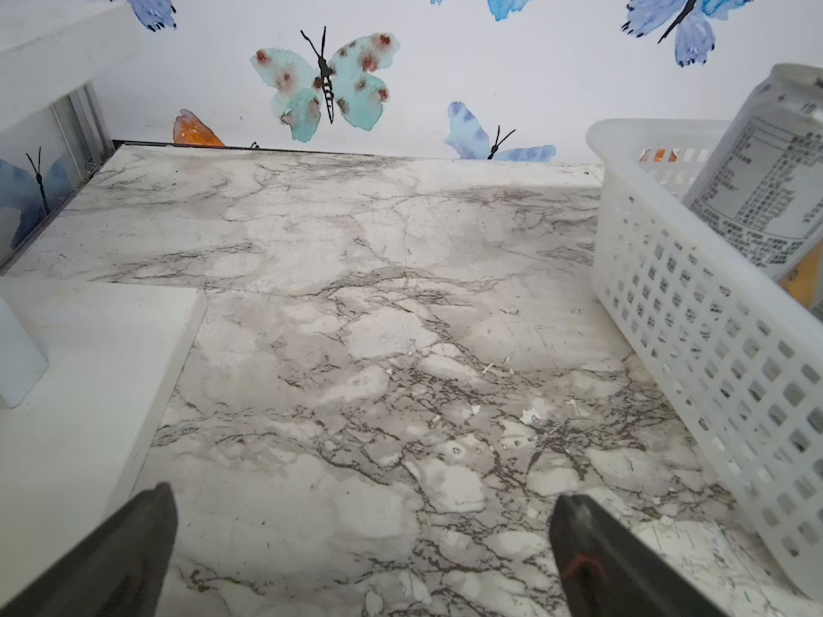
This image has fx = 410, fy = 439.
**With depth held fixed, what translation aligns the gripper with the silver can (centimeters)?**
Right 18.8 cm / up 6.6 cm

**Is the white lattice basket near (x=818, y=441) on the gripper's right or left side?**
Right

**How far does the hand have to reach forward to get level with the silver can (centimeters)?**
Around 11.3 cm

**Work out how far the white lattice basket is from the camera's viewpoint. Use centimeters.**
Around 13.8 cm

